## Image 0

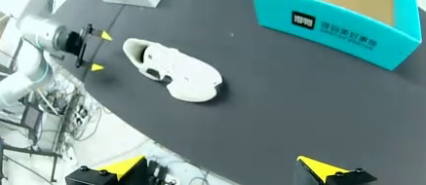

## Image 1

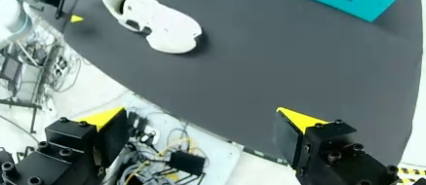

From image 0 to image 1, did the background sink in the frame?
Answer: no
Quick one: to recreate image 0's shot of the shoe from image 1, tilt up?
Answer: yes
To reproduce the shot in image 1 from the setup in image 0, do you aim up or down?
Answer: down
